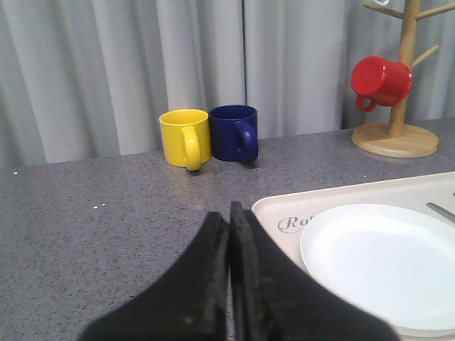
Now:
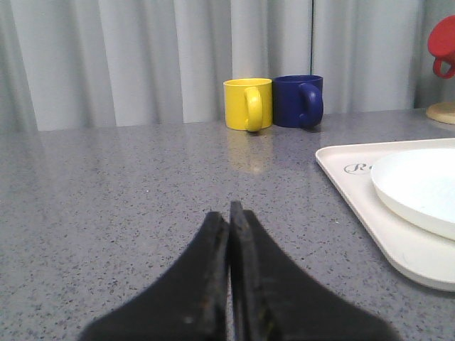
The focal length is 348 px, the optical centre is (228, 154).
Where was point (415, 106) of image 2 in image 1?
[342, 127]
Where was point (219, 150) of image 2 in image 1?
[159, 201]
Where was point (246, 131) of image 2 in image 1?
[185, 169]
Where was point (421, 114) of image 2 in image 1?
[347, 138]
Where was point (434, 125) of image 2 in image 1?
[359, 155]
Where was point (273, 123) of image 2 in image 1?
[212, 155]
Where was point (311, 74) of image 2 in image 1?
[246, 103]
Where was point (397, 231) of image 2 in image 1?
hidden
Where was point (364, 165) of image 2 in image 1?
[296, 220]
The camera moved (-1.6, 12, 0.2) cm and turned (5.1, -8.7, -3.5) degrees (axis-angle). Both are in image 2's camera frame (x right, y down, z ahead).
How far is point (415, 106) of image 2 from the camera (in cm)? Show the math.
Match in image 1: (342, 127)
Lens distortion: small
With the camera's turn undone = (342, 127) rotated by (-5.1, 8.7, 3.5) degrees = (404, 166)
Shift in y = 166 - 106 = 60 px
Pixels from centre = 166 - 154 = 12 px
Depth = (focal length * move down - pixels from centre * move ahead) / shift = (348 * 12 - 12 * 0.2) / 60 = (4176 - 2.4) / 60 = 4173.6 / 60 = 69.6 cm
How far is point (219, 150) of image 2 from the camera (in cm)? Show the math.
Match in image 1: (159, 201)
Lens distortion: small
With the camera's turn undone = (159, 201) rotated by (-5.1, 8.7, 3.5) degrees = (208, 229)
Shift in y = 229 - 150 = 79 px
Pixels from centre = 229 - 154 = 75 px
Depth = (focal length * move down - pixels from centre * move ahead) / shift = (348 * 12 - 75 * 0.2) / 79 = (4176 - 15) / 79 = 4161 / 79 = 52.7 cm
